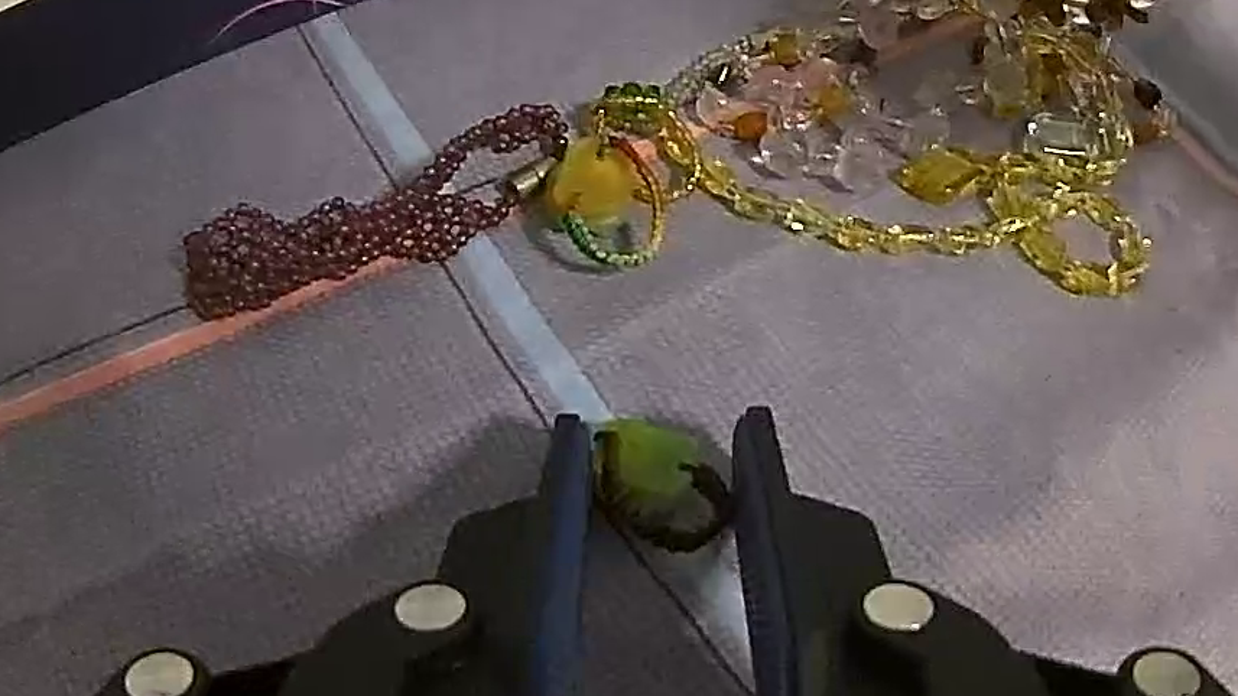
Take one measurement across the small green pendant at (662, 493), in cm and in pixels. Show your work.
Actual size: about 1.9 cm
Edge pixels: (662, 423), (662, 549)
Size in the image = 549 - 423 = 126 px
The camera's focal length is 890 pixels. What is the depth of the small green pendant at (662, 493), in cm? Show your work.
Depth = focal length * actual size / size in the image = 890 * 1.9 / 126 = 13.4 cm
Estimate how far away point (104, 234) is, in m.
0.14
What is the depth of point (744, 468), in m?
0.11
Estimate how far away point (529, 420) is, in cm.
13.4
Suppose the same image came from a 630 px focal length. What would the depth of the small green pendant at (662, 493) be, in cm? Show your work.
Depth = focal length * actual size / size in the image = 630 * 1.9 / 126 = 9.5 cm
